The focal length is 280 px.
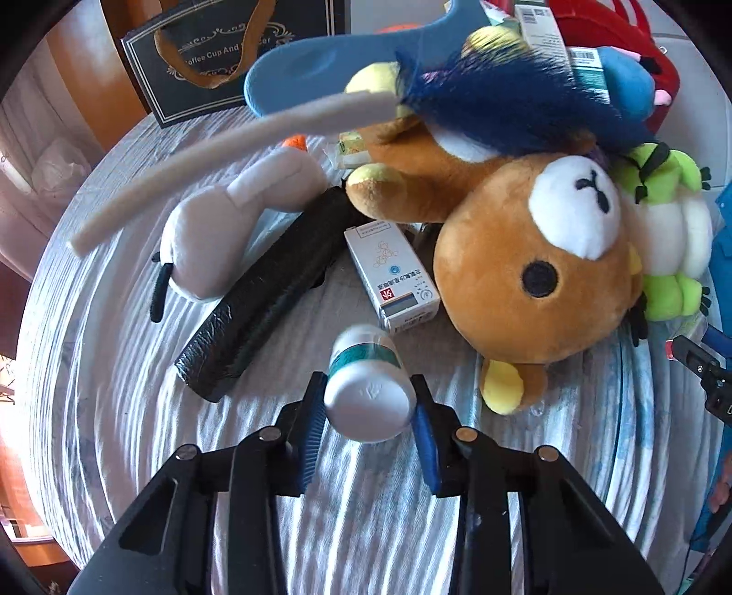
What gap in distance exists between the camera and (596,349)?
0.15 metres

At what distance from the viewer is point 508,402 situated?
0.398 feet

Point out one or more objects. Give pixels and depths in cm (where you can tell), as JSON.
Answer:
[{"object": "black ribbed roll", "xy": [265, 288], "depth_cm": 15.0}, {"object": "brown bear plush", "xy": [540, 265]}, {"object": "pale foam stick", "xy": [206, 160]}, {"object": "striped pale cloth", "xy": [114, 366]}, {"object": "white pill bottle", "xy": [367, 387], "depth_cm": 9.6}, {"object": "white medicine box", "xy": [391, 274], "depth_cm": 14.4}]

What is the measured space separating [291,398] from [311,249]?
8.7 centimetres

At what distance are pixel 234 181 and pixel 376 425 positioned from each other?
0.15 metres

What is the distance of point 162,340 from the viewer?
0.16m

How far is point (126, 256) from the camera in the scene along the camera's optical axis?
7.35 inches

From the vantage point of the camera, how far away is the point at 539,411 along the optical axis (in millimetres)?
143

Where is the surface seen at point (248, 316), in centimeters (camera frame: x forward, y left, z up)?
(14.5, 6.3, -0.3)

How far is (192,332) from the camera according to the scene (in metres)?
0.16

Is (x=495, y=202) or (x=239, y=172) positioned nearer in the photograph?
(x=495, y=202)

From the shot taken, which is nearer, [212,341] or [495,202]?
[495,202]

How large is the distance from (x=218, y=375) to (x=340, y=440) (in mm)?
75

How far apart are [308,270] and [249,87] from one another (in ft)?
0.37

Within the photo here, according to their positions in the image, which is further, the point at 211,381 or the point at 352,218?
the point at 352,218

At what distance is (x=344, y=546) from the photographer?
0.386 ft

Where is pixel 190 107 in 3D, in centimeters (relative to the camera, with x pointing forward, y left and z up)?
(25.1, 23.5, 27.3)

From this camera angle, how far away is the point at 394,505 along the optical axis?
0.418 feet
